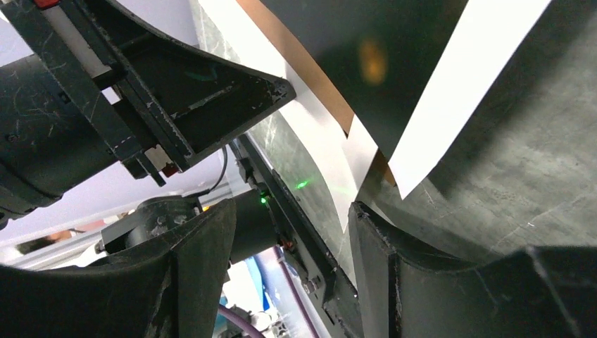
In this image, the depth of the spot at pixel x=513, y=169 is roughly 8.3 centimeters.
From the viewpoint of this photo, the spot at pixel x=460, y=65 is 8.2 centimeters away.
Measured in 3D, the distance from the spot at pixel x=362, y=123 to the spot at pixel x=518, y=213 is 6.7 centimeters.
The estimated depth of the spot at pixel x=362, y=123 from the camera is 13.3 centimeters.
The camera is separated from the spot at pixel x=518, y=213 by 8.6 centimeters.
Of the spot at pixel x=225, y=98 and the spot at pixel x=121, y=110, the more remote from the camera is the spot at pixel x=225, y=98.
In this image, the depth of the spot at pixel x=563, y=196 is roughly 7.4 centimeters.
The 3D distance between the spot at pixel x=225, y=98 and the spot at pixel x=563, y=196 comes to 15.0 centimeters.
